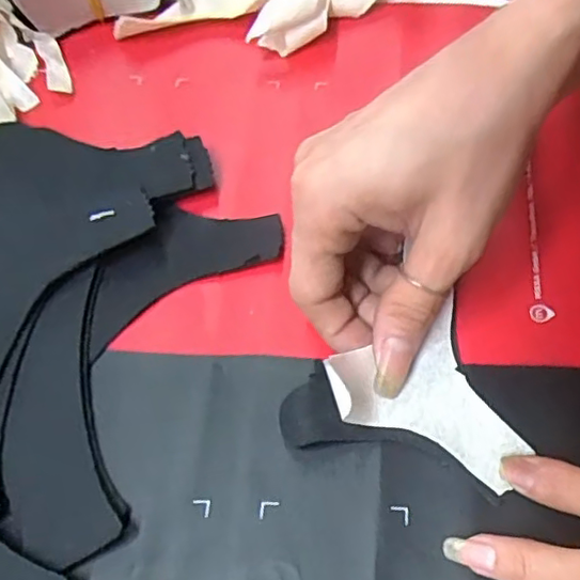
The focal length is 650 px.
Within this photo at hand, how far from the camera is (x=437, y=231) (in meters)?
0.219

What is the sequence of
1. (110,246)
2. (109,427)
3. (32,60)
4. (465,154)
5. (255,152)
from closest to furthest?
(465,154)
(109,427)
(110,246)
(255,152)
(32,60)

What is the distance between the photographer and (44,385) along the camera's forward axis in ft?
0.860

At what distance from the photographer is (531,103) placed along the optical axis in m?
0.208

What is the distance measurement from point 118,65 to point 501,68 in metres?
0.229

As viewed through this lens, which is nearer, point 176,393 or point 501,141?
point 501,141

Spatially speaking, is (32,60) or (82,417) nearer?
(82,417)

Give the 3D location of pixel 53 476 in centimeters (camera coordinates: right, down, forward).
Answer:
(-8.2, 6.8, 24.1)

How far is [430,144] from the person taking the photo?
20.9 cm

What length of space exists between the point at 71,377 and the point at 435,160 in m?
0.159

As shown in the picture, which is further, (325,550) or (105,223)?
(105,223)

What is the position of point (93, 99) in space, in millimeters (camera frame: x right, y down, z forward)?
(-94, -92, 357)

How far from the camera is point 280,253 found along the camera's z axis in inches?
11.29

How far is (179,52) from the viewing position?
377mm

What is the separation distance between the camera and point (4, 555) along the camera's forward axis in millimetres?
221

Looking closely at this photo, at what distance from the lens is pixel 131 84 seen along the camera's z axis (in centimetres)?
36.3

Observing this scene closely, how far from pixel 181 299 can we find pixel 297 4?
169 millimetres

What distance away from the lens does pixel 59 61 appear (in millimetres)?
371

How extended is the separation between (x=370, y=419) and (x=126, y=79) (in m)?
0.230

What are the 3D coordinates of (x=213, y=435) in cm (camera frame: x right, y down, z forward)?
(-2.8, 5.5, 24.7)

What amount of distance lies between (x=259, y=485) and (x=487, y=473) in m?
0.084

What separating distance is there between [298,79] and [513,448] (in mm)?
222

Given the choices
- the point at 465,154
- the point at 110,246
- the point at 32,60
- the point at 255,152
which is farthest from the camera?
the point at 32,60
